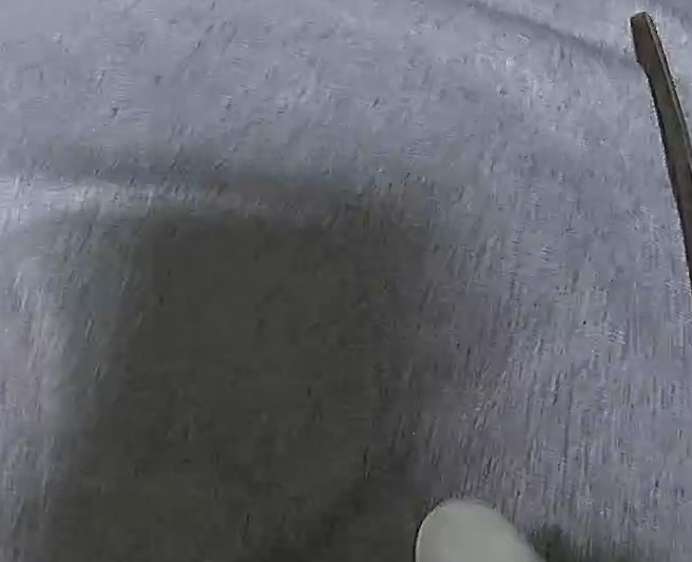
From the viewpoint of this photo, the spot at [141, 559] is 4.5in away.
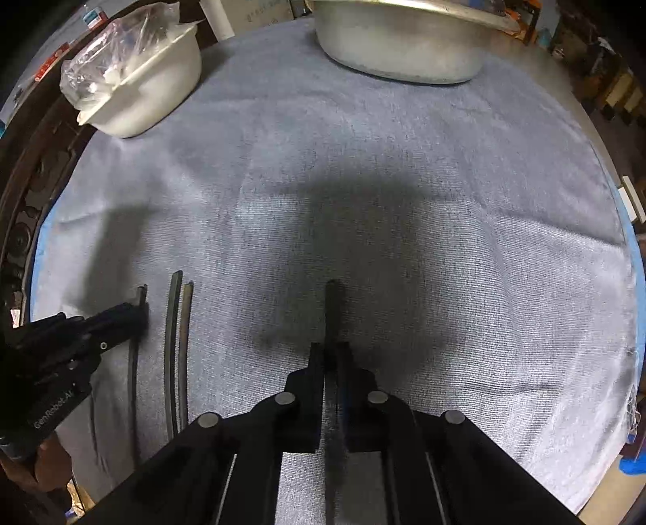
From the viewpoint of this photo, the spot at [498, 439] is 4.1in away.
